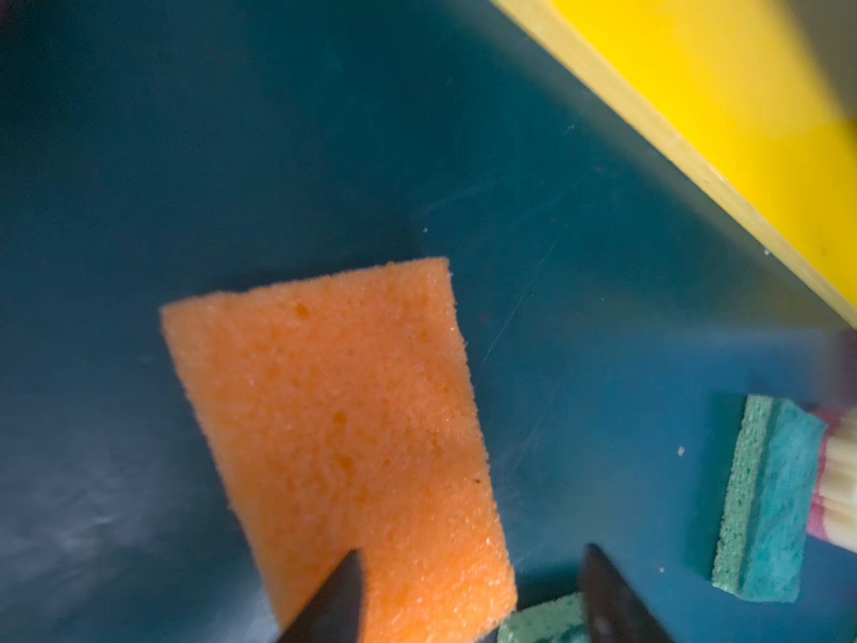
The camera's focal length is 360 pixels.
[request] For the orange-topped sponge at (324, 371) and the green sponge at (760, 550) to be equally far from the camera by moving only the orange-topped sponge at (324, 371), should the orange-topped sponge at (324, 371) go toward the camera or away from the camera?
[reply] Away from the camera
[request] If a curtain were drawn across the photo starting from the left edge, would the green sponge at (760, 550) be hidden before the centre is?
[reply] No
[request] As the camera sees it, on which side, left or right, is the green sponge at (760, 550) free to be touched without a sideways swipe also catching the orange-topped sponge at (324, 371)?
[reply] Right
